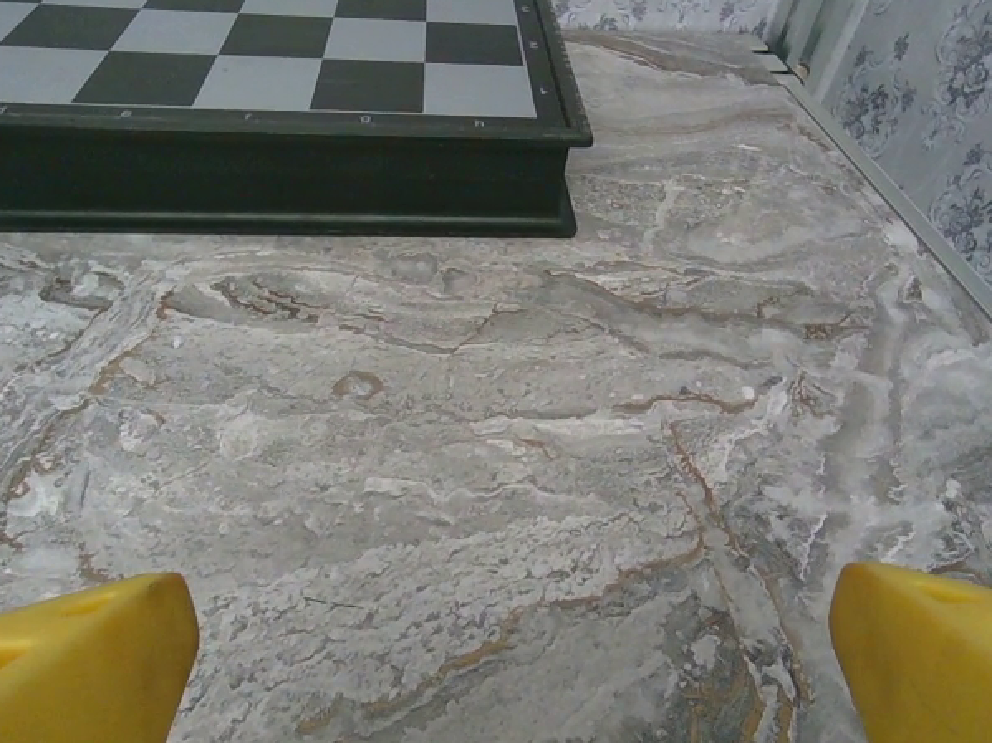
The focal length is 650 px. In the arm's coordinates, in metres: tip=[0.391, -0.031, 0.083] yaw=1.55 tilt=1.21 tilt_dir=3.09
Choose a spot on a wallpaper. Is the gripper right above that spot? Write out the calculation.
Wallpaper: pixel (929, 90)
Going straight down, the gripper lands at: (494, 725)
Offset right in the image ≈ 0.248 m
Offset up in the image ≈ 0.319 m
Image right, in the arm's axes = (cos(yaw), sin(yaw)) = (cos(1.55), sin(1.55)) = (0.021, 1.000)
Image up, in the arm's axes = (-sin(yaw), cos(yaw)) = (-1.000, 0.021)
Move = offset right × image right + offset up × image up = 0.248 × (0.021, 1.000) + 0.319 × (-1.000, 0.021) = (-0.314, 0.255) m
Goal = tip + move = (0.391, -0.031) + (-0.314, 0.255) = (0.077, 0.224) m
Distance to move = √((-0.314)² + 0.255²) = 0.405 m
Lined up (within 0.02 m)? 0.405 ≥ 0.02, so no
